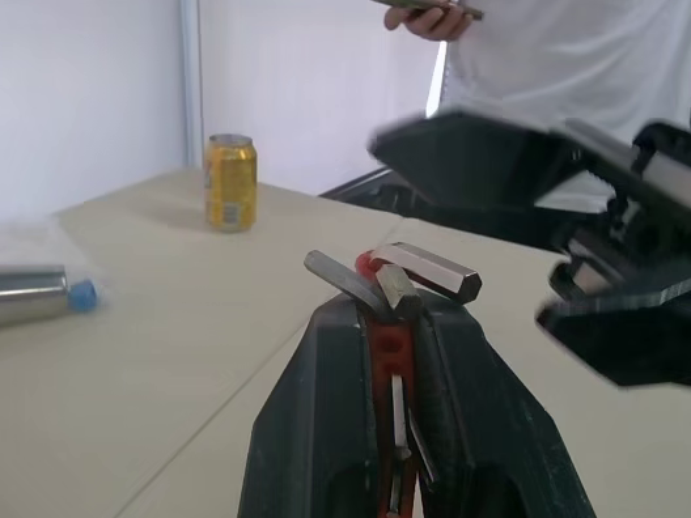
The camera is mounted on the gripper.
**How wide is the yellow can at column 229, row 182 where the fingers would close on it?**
6.2 cm.

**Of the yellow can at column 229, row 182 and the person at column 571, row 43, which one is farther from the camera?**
The person.

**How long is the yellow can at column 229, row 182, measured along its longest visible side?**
12.0 cm.

